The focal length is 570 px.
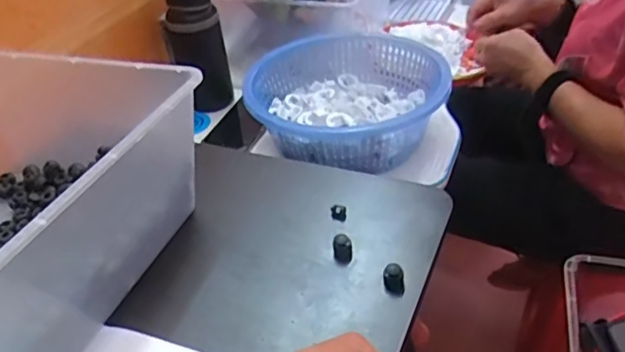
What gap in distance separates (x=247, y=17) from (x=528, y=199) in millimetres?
634

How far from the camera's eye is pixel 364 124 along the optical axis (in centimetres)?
68.7

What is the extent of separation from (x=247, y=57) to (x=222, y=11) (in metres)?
0.11

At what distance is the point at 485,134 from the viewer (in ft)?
3.50

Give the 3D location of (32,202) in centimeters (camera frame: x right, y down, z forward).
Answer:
(-28.6, 2.7, 58.1)

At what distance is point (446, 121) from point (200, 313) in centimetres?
47.9

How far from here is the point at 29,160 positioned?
2.107 feet

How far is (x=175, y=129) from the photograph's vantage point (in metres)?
0.52

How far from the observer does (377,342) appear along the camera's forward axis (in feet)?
1.43

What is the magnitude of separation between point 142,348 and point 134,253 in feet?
0.26

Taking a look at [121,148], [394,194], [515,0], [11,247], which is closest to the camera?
[11,247]

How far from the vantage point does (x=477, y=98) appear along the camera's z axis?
3.276 feet

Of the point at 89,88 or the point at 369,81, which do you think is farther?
the point at 369,81

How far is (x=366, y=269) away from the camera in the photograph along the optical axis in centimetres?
49.7

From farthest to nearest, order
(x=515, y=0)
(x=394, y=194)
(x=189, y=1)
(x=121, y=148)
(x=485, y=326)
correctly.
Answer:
(x=485, y=326)
(x=515, y=0)
(x=189, y=1)
(x=394, y=194)
(x=121, y=148)

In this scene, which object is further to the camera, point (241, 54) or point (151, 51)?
point (241, 54)

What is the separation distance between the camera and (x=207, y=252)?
21.32 inches

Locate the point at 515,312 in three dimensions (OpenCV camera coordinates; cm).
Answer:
(56.0, 37.5, 156.7)

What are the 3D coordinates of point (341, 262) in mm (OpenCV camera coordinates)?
(26, 77, 510)

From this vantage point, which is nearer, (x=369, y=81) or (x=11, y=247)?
(x=11, y=247)

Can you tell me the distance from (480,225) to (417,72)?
1.565 ft

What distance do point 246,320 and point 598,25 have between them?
62.7cm

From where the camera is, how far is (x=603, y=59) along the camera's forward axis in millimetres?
791
